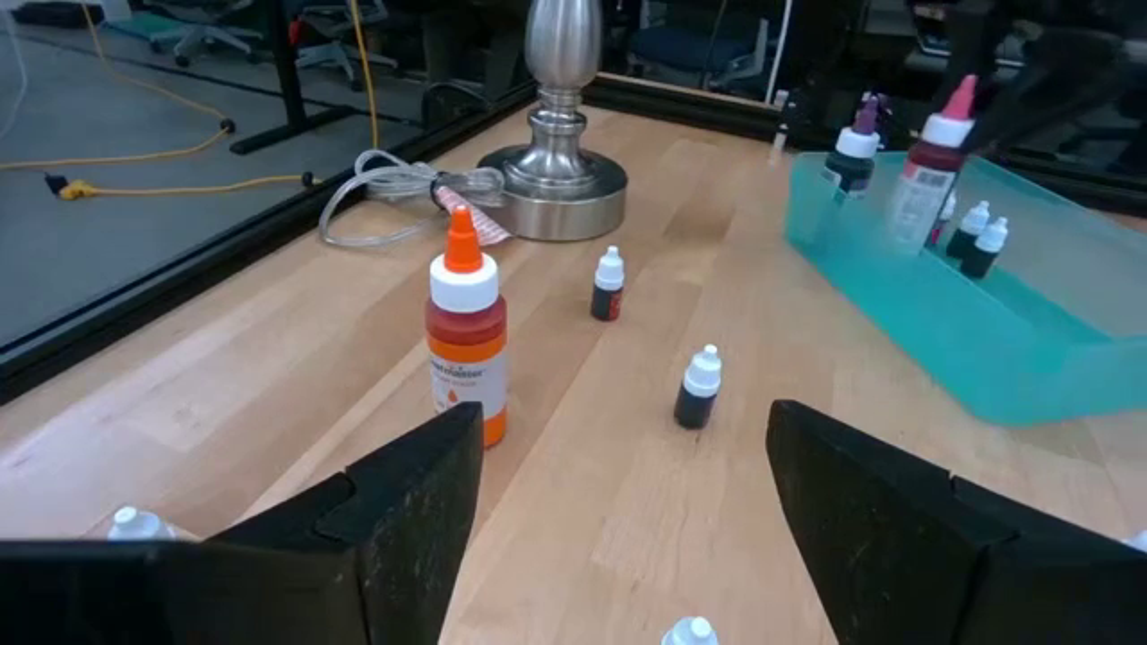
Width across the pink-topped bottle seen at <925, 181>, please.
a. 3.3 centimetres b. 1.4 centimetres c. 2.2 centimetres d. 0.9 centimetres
a. 3.3 centimetres
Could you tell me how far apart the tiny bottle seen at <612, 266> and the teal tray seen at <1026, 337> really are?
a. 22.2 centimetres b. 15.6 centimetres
a. 22.2 centimetres
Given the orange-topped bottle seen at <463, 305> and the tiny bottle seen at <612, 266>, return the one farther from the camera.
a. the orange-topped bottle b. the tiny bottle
b. the tiny bottle
